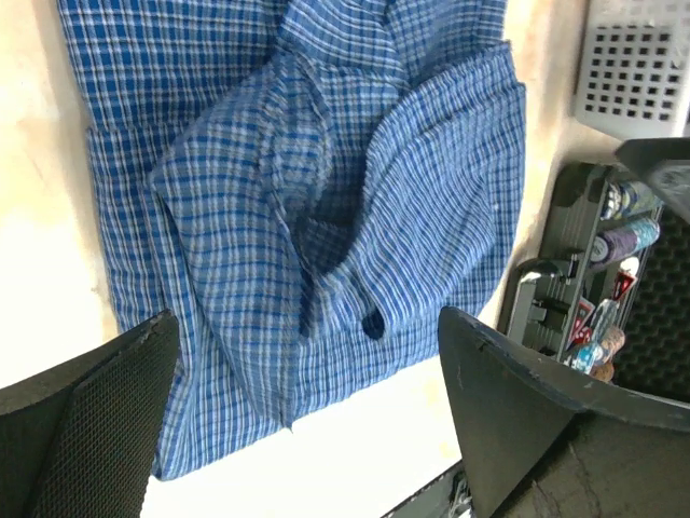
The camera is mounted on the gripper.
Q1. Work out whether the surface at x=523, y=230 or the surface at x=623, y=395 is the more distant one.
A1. The surface at x=523, y=230 is the farther one.

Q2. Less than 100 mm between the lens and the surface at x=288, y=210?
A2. No.

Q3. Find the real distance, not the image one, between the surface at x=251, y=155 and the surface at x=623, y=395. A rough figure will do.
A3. Looks like 149 mm.

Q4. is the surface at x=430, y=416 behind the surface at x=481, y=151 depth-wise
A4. Yes.

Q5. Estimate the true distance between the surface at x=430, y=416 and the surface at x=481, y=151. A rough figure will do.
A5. Roughly 289 mm.

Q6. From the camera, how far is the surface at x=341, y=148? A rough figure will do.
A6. About 244 mm from the camera.

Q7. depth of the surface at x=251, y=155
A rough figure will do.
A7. Its depth is about 187 mm.

